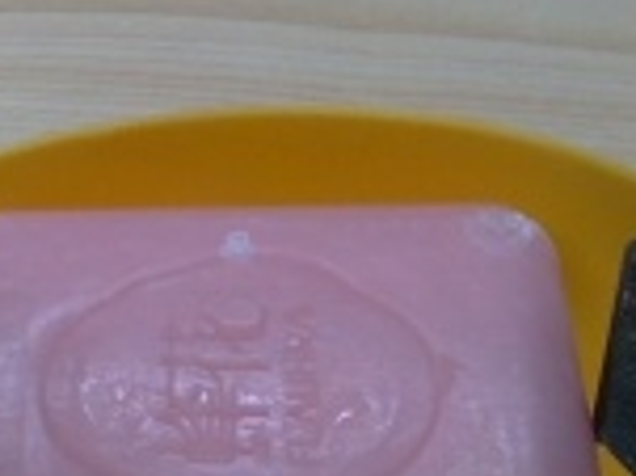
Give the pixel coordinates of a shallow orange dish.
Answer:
(284,166)

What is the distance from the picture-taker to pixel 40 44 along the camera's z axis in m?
0.19

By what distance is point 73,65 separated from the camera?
191 millimetres

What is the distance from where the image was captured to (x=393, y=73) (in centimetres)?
19.2

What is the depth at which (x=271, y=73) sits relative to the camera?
19.1 centimetres

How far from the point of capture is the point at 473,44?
19.6 cm

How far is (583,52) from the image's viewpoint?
19.5 centimetres

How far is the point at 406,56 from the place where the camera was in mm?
194

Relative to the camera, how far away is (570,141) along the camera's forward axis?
185 millimetres
